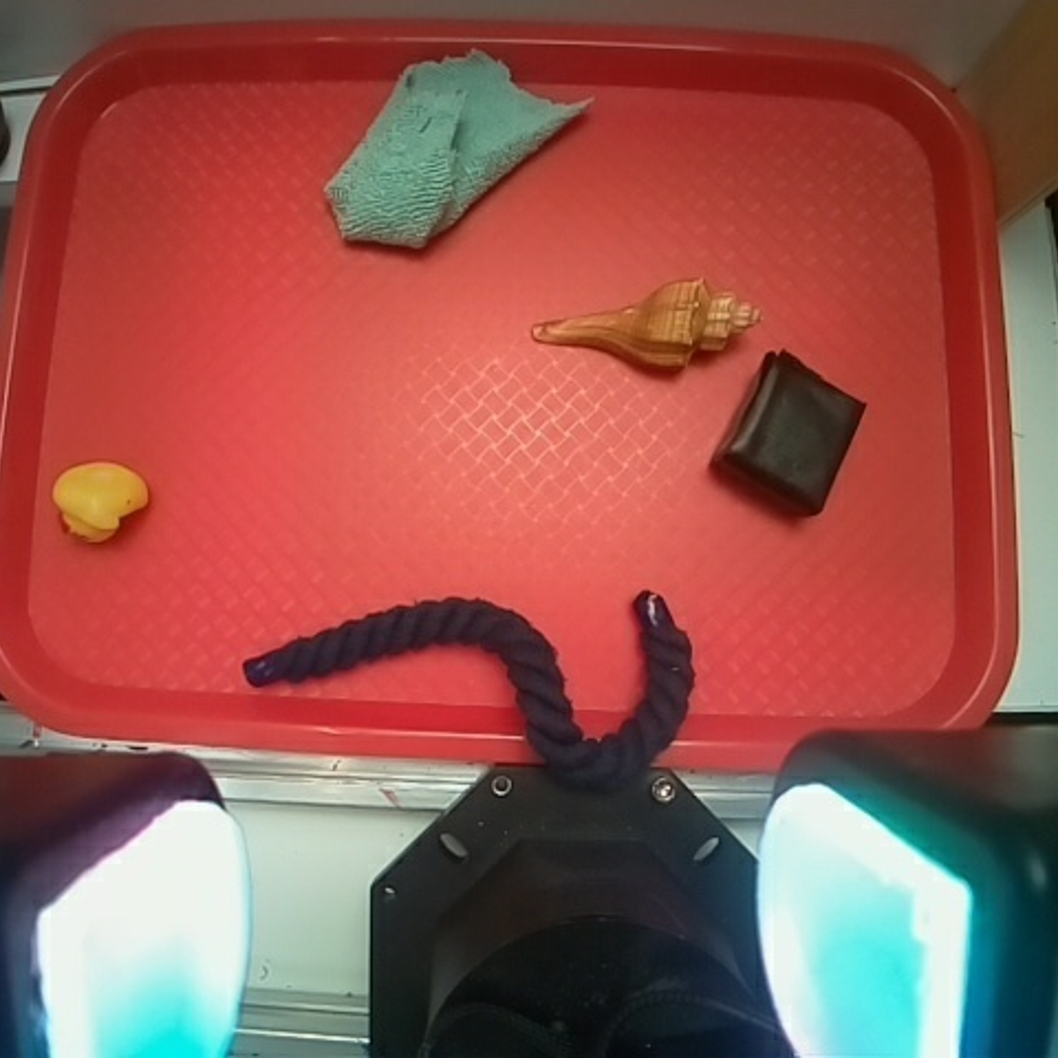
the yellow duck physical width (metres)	0.03
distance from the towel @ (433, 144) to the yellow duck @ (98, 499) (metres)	0.20
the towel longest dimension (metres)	0.10
